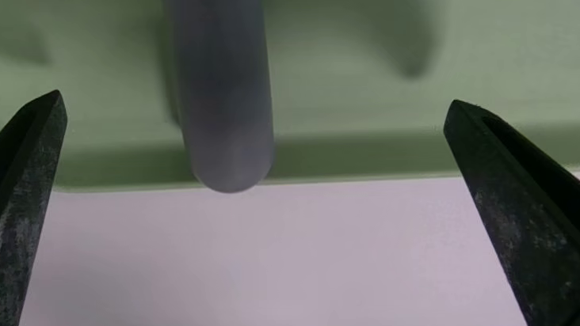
1. Give me the range from the camera to the peeler at pixel (211, 26). (Unit: cm)
~10.4 cm
2. What is the true 3D distance from the peeler at pixel (211, 26) to the spot at pixel (335, 292)? (Unit: cm)
~15.2 cm
3. Depth to the spot at pixel (432, 294), please. (Unit: cm)
~23.3 cm
4. How far is the spot at pixel (546, 275) from where the picture was taken? (Unit: cm)
~9.6 cm
5. farther from camera: the spot at pixel (335, 123) than the spot at pixel (234, 10)?
yes
6. Is the spot at pixel (97, 225) at less than 10 cm from the camera?
no
7. The spot at pixel (335, 292) — depth? (Unit: cm)
~22.6 cm
